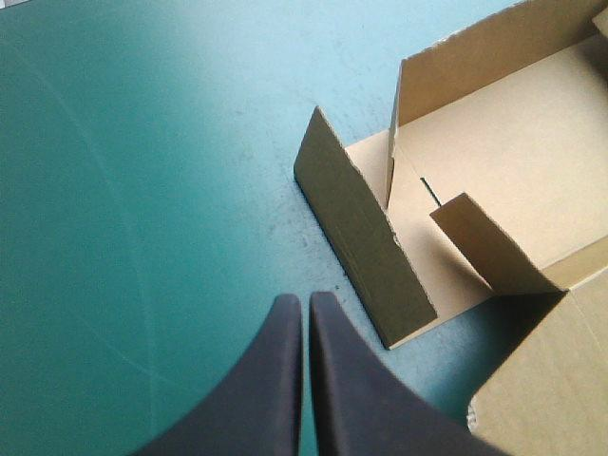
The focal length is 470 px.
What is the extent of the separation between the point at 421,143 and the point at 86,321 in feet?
1.144

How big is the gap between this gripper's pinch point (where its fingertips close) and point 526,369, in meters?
0.229

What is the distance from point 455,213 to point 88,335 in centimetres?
32.6

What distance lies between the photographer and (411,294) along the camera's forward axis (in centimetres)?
33.5

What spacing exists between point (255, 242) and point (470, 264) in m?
0.193

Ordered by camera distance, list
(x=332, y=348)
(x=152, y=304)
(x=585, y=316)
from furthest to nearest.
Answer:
1. (x=152, y=304)
2. (x=585, y=316)
3. (x=332, y=348)

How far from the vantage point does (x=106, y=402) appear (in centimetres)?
39.0

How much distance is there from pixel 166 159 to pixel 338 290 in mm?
216

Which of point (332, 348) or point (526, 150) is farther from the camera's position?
point (526, 150)

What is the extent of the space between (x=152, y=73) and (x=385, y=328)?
1.178 ft

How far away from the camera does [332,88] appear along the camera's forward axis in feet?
1.624

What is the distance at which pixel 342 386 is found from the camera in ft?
0.249

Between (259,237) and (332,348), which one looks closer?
(332,348)

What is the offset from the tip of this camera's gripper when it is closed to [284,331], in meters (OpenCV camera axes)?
(-0.005, -0.006, -0.025)

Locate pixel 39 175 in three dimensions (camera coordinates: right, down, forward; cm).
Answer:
(-25.9, -2.9, 47.2)

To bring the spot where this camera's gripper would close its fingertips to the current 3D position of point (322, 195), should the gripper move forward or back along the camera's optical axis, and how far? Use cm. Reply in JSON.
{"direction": "forward", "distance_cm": 29.2}

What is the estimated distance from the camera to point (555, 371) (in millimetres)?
292

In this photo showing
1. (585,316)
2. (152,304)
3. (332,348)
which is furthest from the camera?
(152,304)

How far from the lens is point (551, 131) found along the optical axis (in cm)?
45.5

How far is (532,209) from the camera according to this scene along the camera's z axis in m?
0.428

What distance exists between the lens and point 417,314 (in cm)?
33.8

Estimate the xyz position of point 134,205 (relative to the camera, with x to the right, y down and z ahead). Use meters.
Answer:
(-0.160, 0.001, 0.456)

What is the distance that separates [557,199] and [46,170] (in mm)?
490

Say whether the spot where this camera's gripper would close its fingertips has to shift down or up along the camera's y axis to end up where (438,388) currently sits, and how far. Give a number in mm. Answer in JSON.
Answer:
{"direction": "down", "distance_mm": 115}

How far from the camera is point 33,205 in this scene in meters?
0.460

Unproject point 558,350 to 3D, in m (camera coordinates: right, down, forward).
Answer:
(0.161, 0.091, 0.296)
